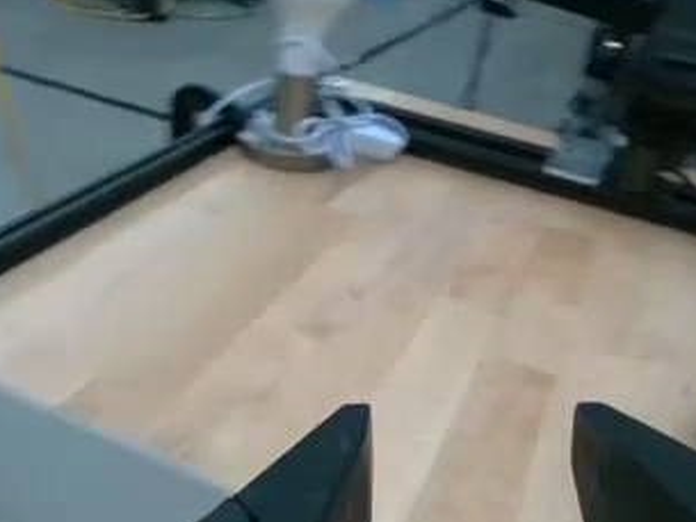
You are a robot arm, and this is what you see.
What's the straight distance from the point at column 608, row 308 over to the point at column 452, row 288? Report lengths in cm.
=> 11.6 cm
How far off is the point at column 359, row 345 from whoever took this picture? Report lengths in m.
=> 0.460 m
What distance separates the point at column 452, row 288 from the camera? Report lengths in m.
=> 0.532 m
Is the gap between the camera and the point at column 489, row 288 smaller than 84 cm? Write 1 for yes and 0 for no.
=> 1
